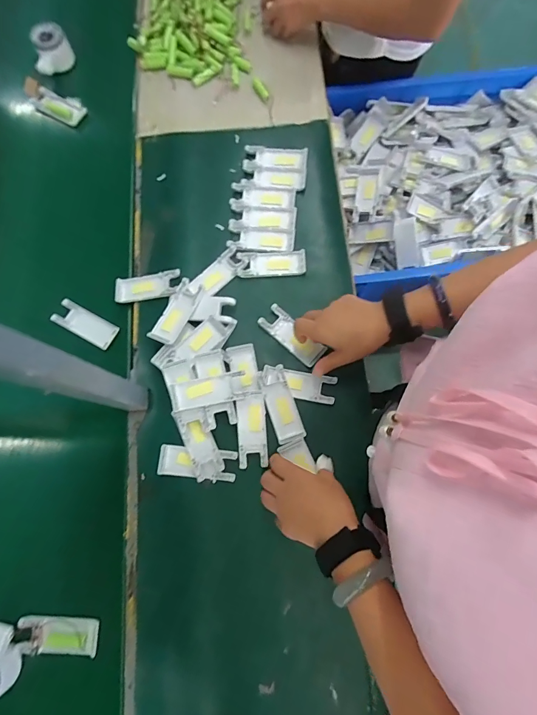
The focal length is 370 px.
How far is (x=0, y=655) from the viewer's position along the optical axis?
46.3cm

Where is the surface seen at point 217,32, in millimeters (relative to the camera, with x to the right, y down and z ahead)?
(-94, -602, 687)

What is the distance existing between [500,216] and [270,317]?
0.452 meters

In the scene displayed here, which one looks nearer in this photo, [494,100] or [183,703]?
[183,703]

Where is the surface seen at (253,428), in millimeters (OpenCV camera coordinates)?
(-22, 99, 517)

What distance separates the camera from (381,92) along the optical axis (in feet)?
2.382

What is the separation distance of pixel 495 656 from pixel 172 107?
821 mm

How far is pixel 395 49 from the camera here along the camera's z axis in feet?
2.182

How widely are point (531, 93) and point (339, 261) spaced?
20.95 inches

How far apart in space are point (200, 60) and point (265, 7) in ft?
0.534

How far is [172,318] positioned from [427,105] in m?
0.648

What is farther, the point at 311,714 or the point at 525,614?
the point at 311,714

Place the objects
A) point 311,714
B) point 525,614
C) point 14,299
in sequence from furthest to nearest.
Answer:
point 14,299, point 311,714, point 525,614

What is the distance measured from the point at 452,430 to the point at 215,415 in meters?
0.330

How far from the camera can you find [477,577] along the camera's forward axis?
19.4 centimetres

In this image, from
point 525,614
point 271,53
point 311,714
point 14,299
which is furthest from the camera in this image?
point 14,299

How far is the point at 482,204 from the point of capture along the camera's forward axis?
0.650 m

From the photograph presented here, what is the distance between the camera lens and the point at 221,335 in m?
0.532

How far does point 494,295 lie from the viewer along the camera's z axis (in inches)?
9.43

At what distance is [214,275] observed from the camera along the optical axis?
0.580 metres

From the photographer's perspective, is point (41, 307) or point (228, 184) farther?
point (41, 307)

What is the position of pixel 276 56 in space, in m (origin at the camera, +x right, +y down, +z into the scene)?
(0.015, -0.561, 0.692)

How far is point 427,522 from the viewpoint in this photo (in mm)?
232
